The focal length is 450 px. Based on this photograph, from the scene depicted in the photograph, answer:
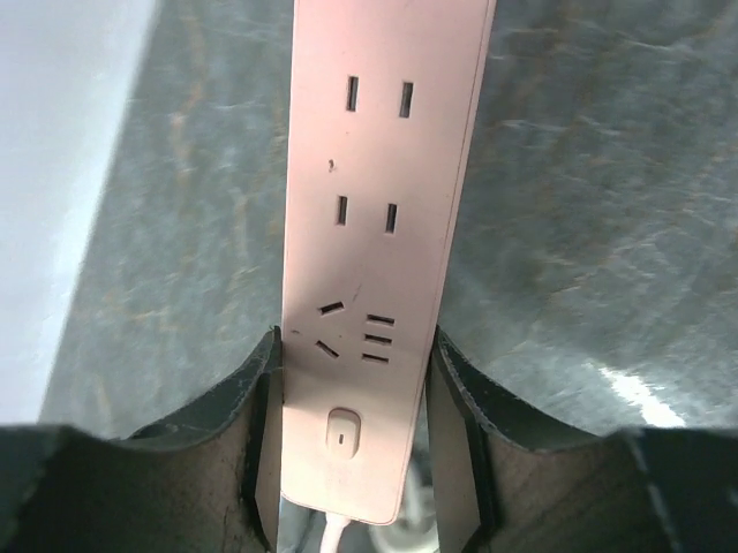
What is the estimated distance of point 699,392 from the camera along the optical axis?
0.459 ft

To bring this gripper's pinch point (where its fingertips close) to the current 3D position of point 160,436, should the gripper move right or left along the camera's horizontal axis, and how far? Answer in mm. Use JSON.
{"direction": "left", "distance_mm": 30}

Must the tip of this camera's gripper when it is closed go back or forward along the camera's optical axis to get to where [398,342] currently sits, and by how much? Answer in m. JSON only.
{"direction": "back", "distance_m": 0.025}

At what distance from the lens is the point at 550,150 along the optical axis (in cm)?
14.9

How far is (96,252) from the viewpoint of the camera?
1.149 ft

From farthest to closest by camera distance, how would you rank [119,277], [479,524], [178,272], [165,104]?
[119,277] > [178,272] > [165,104] > [479,524]

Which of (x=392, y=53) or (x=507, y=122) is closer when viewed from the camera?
(x=392, y=53)

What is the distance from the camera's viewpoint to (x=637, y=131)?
13.4cm

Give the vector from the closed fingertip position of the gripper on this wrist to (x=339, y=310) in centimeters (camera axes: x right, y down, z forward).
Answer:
(-0.6, -1.2, -2.6)

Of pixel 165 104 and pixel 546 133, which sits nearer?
pixel 546 133

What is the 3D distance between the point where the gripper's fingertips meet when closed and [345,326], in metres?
0.03

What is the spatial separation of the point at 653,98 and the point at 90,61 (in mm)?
299

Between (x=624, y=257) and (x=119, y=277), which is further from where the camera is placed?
(x=119, y=277)

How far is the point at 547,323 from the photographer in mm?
162

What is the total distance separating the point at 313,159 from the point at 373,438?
85mm

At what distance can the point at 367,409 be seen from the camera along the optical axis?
0.442 ft

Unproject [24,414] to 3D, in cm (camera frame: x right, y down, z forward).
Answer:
(-42.5, 17.0, 55.4)

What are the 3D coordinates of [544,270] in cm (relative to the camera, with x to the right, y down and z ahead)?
(6.3, -0.3, 15.9)

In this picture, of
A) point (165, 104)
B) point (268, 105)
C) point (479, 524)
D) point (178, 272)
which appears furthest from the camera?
point (178, 272)

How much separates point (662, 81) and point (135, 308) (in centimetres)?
33.9

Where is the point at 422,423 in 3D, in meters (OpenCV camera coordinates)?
(0.025, 0.066, 0.204)

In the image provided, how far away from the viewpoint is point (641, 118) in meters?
0.13

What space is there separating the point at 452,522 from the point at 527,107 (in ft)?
0.42

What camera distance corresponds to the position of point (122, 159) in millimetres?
298

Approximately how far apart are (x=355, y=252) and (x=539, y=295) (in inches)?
3.17

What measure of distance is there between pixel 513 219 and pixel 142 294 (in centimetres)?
27.1

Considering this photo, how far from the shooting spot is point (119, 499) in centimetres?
4.8
